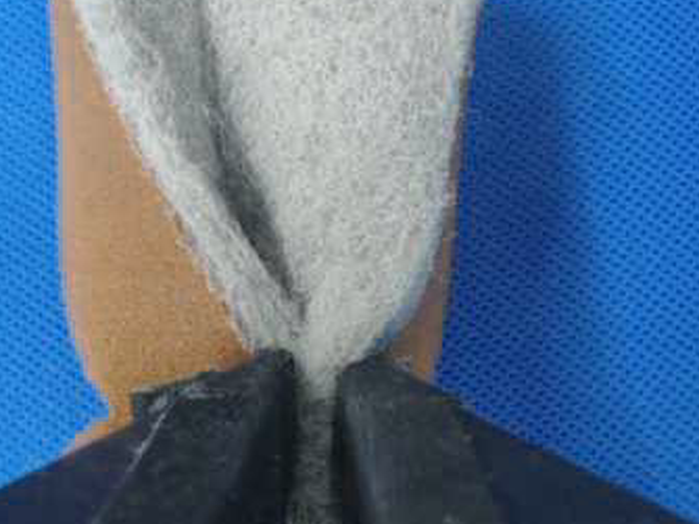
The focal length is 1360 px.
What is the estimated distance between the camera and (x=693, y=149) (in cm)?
20.4

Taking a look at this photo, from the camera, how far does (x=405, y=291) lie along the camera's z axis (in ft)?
0.515

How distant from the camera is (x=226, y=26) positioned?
6.62 inches

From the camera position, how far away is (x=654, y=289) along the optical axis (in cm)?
20.1

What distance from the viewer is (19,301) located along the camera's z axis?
198 mm

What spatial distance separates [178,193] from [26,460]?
0.056 metres

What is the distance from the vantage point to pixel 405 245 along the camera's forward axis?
0.519 feet

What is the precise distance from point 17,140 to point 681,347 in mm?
102

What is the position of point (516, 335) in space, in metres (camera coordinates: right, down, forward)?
(0.024, 0.011, 0.199)

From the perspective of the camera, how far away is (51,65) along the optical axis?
0.202 meters

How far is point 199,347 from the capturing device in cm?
16.4

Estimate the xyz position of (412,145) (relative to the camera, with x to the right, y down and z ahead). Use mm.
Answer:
(7, -14, 161)

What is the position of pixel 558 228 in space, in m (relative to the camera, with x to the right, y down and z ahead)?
(0.031, -0.005, 0.202)

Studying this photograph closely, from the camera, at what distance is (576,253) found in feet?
0.661

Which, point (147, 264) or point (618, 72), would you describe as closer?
point (147, 264)

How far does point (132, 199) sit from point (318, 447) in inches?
1.49

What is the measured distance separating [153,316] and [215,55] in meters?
0.033

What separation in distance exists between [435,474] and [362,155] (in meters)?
0.066

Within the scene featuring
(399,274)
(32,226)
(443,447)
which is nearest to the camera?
(443,447)

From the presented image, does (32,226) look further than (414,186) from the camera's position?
Yes

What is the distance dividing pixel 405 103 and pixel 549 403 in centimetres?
5.8

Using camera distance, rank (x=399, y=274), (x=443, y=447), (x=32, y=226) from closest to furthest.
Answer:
(x=443, y=447)
(x=399, y=274)
(x=32, y=226)

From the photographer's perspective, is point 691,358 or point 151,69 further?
point 691,358
